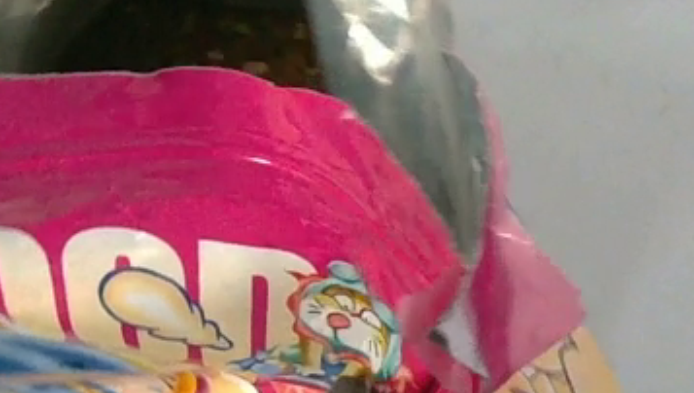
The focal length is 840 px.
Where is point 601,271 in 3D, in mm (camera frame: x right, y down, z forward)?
(136, 40, 437)

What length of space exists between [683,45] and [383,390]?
1.503ft

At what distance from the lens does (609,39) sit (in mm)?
515

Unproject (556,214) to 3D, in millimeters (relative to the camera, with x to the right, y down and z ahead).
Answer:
(115, 10, 453)

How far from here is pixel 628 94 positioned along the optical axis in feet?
1.63

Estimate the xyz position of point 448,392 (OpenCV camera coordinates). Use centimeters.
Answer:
(1.5, 2.8, 11.9)

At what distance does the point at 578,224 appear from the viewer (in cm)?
45.0

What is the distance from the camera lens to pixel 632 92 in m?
0.50

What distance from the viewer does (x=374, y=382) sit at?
0.13 meters

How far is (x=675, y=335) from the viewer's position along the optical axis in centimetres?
42.1

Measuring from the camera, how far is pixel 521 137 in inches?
18.74

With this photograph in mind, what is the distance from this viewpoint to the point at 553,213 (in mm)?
453

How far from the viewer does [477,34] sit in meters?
0.51
